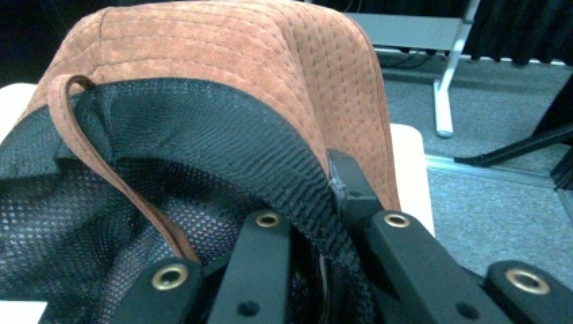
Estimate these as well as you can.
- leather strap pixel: (95,159)
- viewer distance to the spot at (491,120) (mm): 1430
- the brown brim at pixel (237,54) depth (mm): 100
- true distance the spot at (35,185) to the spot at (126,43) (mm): 56
